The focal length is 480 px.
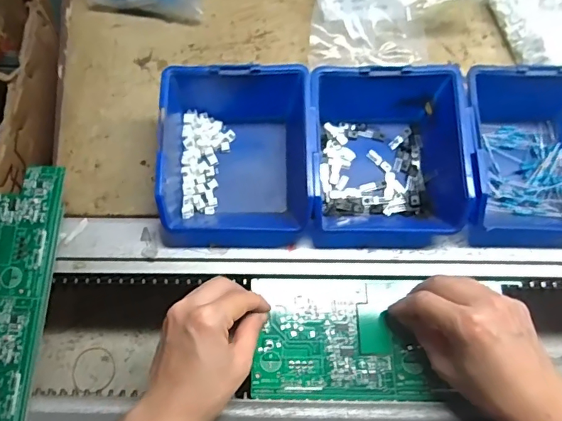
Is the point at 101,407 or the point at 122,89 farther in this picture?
the point at 122,89

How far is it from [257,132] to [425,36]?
191 mm

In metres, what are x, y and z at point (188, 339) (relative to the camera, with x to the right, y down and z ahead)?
(-0.061, 0.085, 0.304)

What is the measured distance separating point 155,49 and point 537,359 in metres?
0.408

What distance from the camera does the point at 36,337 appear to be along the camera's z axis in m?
0.338

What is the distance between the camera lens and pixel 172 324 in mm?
313

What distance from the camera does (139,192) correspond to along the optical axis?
0.418m

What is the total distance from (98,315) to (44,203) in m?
0.140

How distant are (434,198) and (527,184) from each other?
8.7cm

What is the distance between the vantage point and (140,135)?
1.405 ft

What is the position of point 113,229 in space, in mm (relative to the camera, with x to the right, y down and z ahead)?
(-141, 16, 390)

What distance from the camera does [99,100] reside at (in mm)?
442

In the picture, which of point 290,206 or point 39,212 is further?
point 290,206

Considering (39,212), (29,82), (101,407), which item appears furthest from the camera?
(29,82)

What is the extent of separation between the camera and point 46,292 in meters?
0.351

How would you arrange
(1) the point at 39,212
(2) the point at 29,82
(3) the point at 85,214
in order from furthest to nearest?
(2) the point at 29,82 > (3) the point at 85,214 > (1) the point at 39,212

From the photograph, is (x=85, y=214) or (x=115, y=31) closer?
(x=85, y=214)

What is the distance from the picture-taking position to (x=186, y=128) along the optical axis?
42.4 centimetres

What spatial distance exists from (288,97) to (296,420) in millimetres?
270

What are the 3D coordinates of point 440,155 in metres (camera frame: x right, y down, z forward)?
(0.130, -0.043, 0.416)

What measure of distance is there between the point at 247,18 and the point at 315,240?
0.773 feet

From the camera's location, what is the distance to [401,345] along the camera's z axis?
378mm

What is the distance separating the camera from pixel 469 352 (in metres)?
0.311
